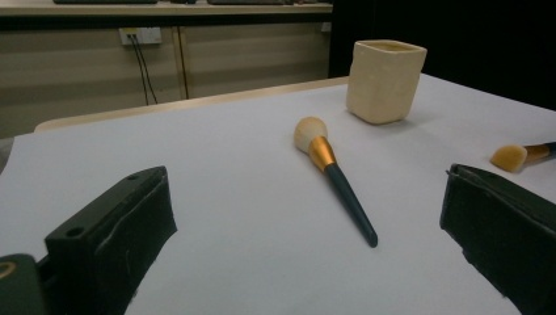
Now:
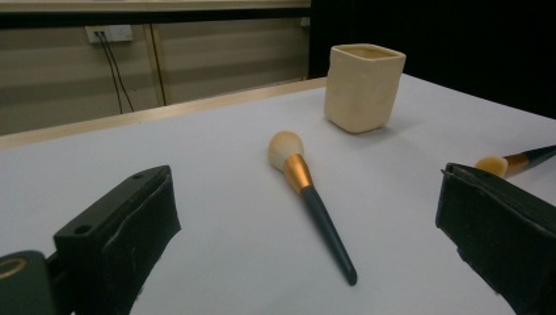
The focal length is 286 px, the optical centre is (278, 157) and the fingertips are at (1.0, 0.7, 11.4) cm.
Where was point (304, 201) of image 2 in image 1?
[328, 177]
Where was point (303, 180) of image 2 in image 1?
[327, 159]
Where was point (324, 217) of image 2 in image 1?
[347, 190]
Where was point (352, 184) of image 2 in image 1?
[373, 166]
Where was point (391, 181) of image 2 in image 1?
[410, 166]
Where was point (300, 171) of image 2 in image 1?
[325, 151]
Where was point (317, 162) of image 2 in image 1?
[340, 147]
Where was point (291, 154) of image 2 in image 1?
[316, 136]
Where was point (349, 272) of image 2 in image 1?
[370, 235]
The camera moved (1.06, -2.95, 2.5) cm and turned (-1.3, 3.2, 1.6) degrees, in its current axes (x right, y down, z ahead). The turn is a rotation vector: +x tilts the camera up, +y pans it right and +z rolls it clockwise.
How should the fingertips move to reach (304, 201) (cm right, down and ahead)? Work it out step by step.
In image 1: (328, 177)
Lens distortion: small
Corrected for the turn = (328, 177) rotated by (1.3, -3.2, -1.6) degrees = (312, 169)
Shift in y = 169 - 201 = -32 px
Pixels from centre = 169 - 157 = 12 px
Depth = (focal length × move down - pixels from centre × move ahead) / shift = (286 × (-2.95) - 12 × 2.5) / (-32) = (-843.7 - 30) / (-32) = -873.7 / (-32) = 27.3 cm
Right of the camera = (x - centre x) × depth / focal length = (304 - 278) × 27.3 / 286 = 2.5 cm
Down from the camera = (y - centre y) × depth / focal length = (201 - 157) × 27.3 / 286 = 4.2 cm
From the fingertips = (right, down, depth) - fingertips = (2.5, 4.2, 27.3) - (1.0, 0.7, 11.4) = (1.5, 3.5, 15.9) cm
Is that point where the fingertips would close? no
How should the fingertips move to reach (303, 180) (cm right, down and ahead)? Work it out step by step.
In image 1: (327, 159)
Lens distortion: small
Corrected for the turn = (327, 159) rotated by (1.3, -3.2, -1.6) degrees = (311, 151)
Shift in y = 151 - 180 = -29 px
Pixels from centre = 151 - 157 = -6 px
Depth = (focal length × move down - pixels from centre × move ahead) / shift = (286 × (-2.95) - (-6) × 2.5) / (-29) = (-843.7 - (-15)) / (-29) = -828.7 / (-29) = 28.6 cm
Right of the camera = (x - centre x) × depth / focal length = (303 - 278) × 28.6 / 286 = 2.5 cm
Down from the camera = (y - centre y) × depth / focal length = (180 - 157) × 28.6 / 286 = 2.3 cm
From the fingertips = (right, down, depth) - fingertips = (2.5, 2.3, 28.6) - (1.0, 0.7, 11.4) = (1.5, 1.6, 17.2) cm
Is that point where the fingertips would close? no
